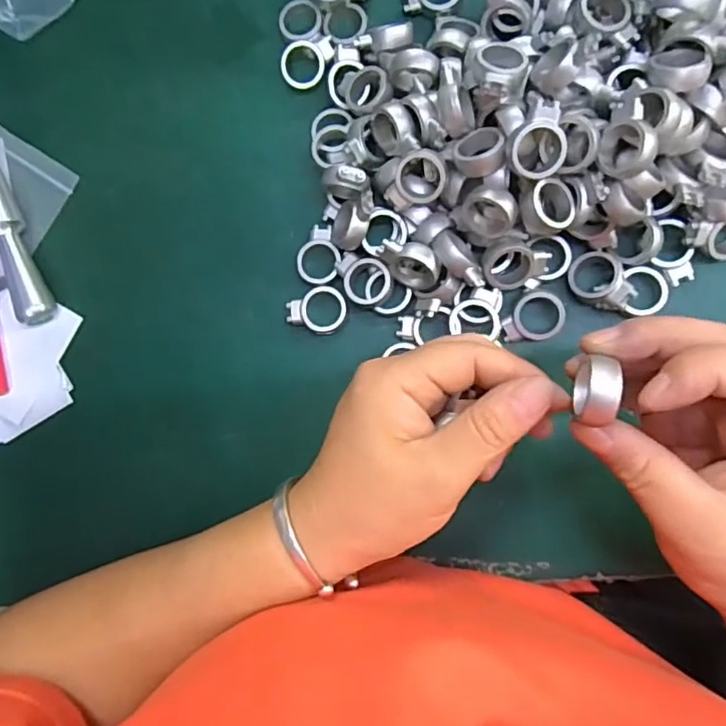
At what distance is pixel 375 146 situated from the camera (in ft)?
1.003

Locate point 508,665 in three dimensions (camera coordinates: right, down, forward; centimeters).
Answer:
(5.2, 10.8, 21.8)

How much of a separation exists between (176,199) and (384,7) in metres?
0.167

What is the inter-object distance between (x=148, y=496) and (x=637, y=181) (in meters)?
0.306

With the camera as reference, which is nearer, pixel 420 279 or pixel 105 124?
pixel 420 279

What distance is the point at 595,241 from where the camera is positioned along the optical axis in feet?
0.987

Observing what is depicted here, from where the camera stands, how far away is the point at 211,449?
0.332 meters

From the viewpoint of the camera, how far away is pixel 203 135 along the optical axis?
13.26 inches

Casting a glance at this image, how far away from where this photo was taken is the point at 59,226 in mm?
343

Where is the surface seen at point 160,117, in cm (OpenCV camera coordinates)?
(-12.5, -15.2, 33.8)

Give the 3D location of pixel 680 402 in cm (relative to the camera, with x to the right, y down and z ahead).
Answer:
(10.8, 1.2, 20.1)

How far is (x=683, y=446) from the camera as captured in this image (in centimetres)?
24.3

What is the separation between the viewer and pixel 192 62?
0.336 metres

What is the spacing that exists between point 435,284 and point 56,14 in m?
0.295

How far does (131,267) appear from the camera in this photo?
0.340 metres

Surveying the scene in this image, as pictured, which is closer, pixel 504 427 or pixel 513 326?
pixel 504 427

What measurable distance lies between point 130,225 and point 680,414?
1.008ft

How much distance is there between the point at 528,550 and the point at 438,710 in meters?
0.133

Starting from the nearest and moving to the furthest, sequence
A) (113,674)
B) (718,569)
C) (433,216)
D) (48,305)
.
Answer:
(718,569) < (113,674) < (433,216) < (48,305)

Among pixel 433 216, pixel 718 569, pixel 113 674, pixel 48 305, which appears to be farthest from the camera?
pixel 48 305

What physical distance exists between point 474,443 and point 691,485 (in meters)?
0.078

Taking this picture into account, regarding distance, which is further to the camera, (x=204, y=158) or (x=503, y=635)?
(x=204, y=158)

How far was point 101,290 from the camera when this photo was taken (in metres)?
0.341
